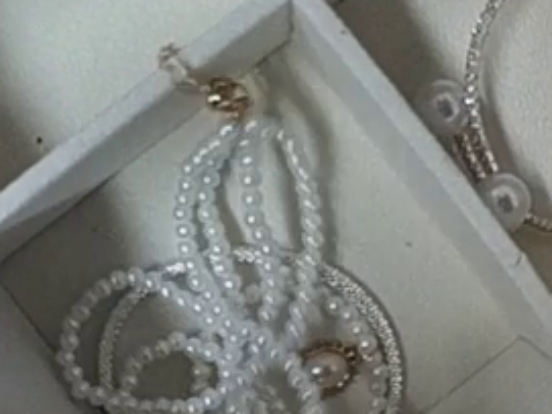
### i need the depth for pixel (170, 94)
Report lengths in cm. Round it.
11cm or so.

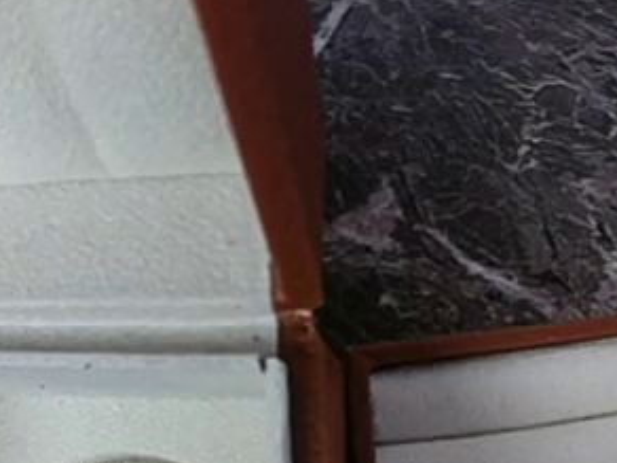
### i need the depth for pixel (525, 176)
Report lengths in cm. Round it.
14cm or so.

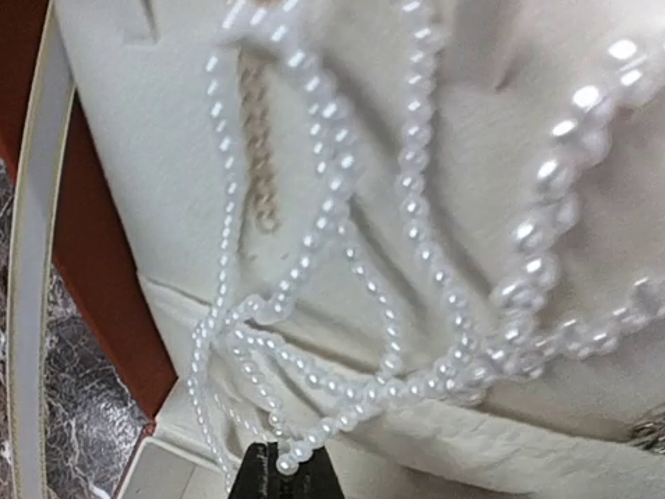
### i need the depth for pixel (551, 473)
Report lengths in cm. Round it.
10cm or so.

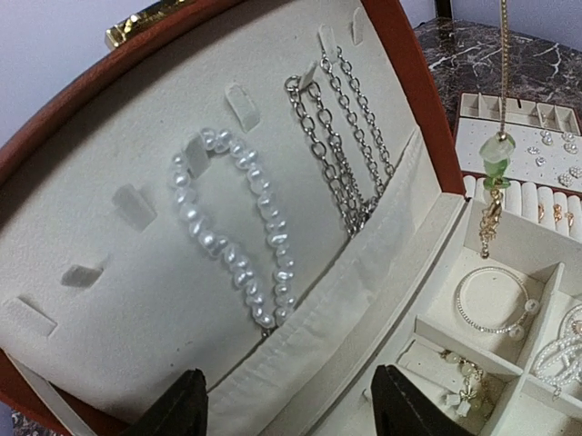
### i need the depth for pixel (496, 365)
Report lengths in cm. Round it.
14cm or so.

